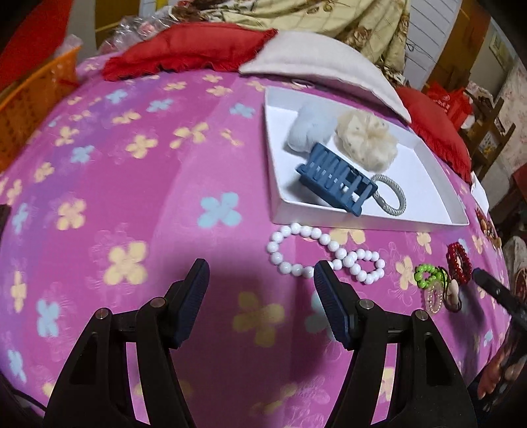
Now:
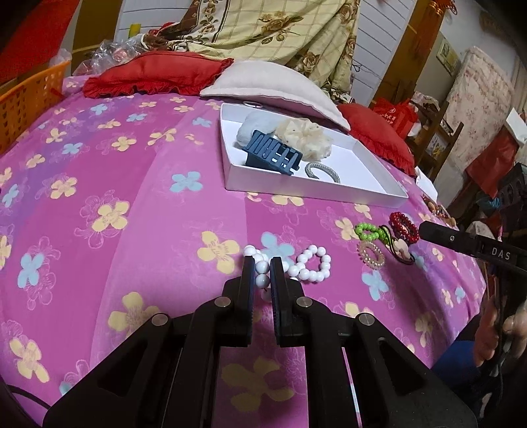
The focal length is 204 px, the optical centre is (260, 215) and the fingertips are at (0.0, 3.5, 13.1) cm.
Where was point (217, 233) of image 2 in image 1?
[258, 295]
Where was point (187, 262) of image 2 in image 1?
[219, 334]
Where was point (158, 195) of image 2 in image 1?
[182, 233]
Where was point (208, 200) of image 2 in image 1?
[248, 241]
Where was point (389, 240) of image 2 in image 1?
[444, 284]
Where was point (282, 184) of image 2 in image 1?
[345, 220]
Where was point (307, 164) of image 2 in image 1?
[372, 176]
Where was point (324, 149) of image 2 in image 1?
[391, 157]
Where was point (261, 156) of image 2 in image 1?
[323, 185]
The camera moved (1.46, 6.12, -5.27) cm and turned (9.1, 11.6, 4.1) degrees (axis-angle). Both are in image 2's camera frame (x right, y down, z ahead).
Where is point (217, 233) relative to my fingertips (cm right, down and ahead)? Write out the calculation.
In image 1: (258, 295)
Lens distortion: small
Corrected for the turn = (258, 295) rotated by (-9.1, -11.6, -4.1) degrees = (222, 339)
Parallax in y = 339 − 233 = 106 px
Pixels from centre = 339 − 215 = 124 px
Depth = (focal length × move down − pixels from centre × move ahead) ÷ parallax = (204 × 6.12 − 124 × (-5.27)) ÷ 106 = (1248.48 − (-653.48)) ÷ 106 = 1901.96 ÷ 106 = 17.9 cm
Right of the camera ≈ -3.9 cm
Down from the camera ≈ 1.7 cm
Offset = (right, down, depth) − fingertips = (-3.9, 1.7, 17.9) − (0.0, 3.5, 13.1) = (-3.9, -1.8, 4.8) cm
Between the fingers? no
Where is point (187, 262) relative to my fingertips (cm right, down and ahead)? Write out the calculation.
In image 1: (219, 334)
Lens distortion: too large to triangulate
Depth ≈ 14.7 cm
Right of the camera ≈ -5.6 cm
Down from the camera ≈ 3.7 cm
Offset = (right, down, depth) − fingertips = (-5.6, 3.7, 14.7) − (0.0, 3.5, 13.1) = (-5.6, 0.2, 1.6) cm
Between the fingers? no
